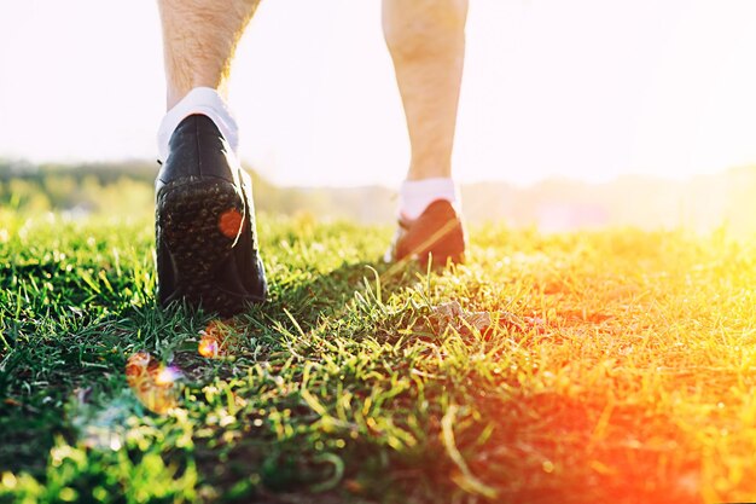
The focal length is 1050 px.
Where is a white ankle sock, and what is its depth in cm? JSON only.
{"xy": [198, 106], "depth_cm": 111.6}
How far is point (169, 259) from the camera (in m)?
1.116
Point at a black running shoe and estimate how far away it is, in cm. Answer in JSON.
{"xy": [205, 224], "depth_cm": 106.9}
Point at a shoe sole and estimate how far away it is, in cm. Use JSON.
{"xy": [201, 239], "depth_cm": 107.9}
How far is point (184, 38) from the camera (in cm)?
114.0
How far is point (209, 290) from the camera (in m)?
1.127
